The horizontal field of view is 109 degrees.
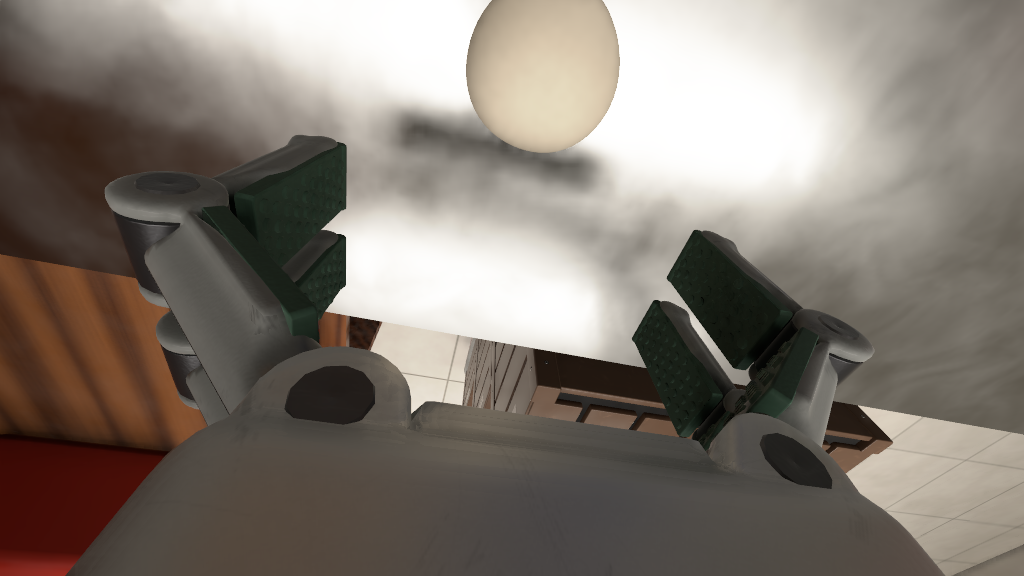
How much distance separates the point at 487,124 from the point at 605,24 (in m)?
0.052

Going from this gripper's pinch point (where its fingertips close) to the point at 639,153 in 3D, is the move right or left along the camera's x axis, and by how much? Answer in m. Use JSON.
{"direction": "right", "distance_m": 0.061}

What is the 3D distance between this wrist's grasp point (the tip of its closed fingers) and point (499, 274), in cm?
8.6

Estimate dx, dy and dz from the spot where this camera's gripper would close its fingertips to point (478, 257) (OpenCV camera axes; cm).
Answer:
(-1.9, -0.6, 7.9)

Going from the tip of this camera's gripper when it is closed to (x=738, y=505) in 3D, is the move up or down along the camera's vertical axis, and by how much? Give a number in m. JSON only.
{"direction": "down", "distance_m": 0.033}

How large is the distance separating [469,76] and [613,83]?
53 millimetres

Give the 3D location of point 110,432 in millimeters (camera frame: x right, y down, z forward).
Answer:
(-452, 163, 412)

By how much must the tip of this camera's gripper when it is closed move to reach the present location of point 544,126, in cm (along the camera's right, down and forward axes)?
(1.1, -4.7, 0.4)

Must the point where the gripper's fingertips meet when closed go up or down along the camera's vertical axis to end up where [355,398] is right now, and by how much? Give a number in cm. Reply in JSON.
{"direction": "down", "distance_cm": 2.2}

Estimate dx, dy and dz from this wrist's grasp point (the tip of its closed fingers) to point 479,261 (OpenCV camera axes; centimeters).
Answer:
(-1.9, -0.4, 8.0)

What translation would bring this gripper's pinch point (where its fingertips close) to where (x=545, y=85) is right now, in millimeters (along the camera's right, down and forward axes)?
(11, -57, -7)

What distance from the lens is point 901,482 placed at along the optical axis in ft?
7.345

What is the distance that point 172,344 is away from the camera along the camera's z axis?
73mm

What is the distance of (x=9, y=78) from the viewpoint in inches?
6.07

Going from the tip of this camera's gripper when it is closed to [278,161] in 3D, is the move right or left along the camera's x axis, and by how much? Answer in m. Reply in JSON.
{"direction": "left", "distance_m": 0.053}

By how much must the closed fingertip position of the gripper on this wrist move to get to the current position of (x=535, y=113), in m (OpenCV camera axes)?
(0.008, -0.050, -0.001)

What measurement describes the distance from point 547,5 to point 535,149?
45 millimetres

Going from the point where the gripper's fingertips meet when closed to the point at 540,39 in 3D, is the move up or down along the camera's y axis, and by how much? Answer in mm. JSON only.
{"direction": "up", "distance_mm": 69}

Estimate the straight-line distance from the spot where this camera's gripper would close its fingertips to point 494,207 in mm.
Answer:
70

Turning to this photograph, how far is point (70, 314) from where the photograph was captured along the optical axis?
1.051 feet
